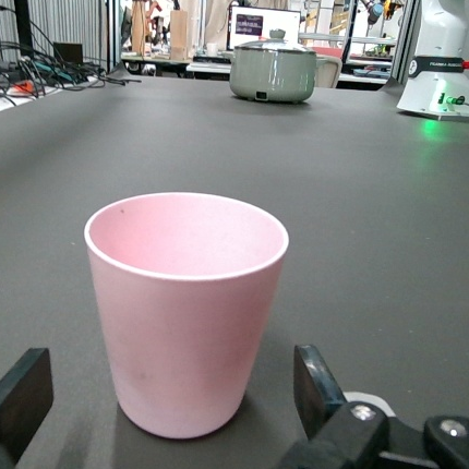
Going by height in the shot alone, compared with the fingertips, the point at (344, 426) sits lower.
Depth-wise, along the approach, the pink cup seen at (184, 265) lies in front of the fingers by 3.3 centimetres.
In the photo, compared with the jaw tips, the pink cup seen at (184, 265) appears higher.
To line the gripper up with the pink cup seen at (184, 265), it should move 0.2 centimetres to the right and 3.7 centimetres up.
